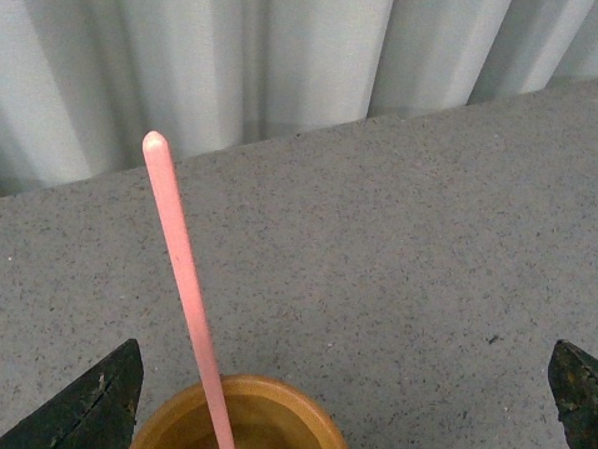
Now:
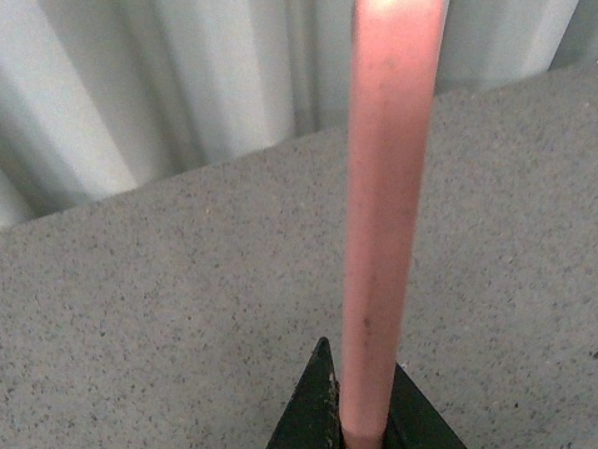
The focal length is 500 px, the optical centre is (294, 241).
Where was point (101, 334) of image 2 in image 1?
[51, 309]
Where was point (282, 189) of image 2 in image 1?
[229, 188]
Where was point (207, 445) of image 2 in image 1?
[148, 411]
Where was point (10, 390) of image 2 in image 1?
out of view
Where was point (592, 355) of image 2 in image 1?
[488, 341]
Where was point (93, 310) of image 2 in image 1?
[43, 287]
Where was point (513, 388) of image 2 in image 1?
[422, 366]
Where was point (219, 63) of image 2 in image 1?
[179, 69]
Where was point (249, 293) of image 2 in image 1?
hidden
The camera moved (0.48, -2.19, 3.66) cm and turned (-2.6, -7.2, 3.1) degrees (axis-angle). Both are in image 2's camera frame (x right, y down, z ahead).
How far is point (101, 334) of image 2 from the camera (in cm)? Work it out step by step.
Match in image 1: (51, 309)
Lens distortion: small
Corrected for the turn = (51, 309) rotated by (2.6, 7.2, -3.1) degrees = (129, 294)
Parallax in y = 294 - 334 = -40 px
Pixels from centre = 294 - 241 = 53 px
Depth = (focal length · move down - pixels from centre · move ahead) / parallax = (500 · (-2.19) - 53 · 3.66) / (-40) = (-1095 - 193.98) / (-40) = -1288.98 / (-40) = 32.2 cm
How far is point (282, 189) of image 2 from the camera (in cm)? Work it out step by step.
Match in image 1: (229, 188)
Lens distortion: small
Corrected for the turn = (229, 188) rotated by (2.6, 7.2, -3.1) degrees = (289, 167)
Parallax in y = 167 - 189 = -22 px
Pixels from centre = 167 - 241 = -74 px
Depth = (focal length · move down - pixels from centre · move ahead) / parallax = (500 · (-2.19) - (-74) · 3.66) / (-22) = (-1095 - (-270.84)) / (-22) = -824.16 / (-22) = 37.5 cm
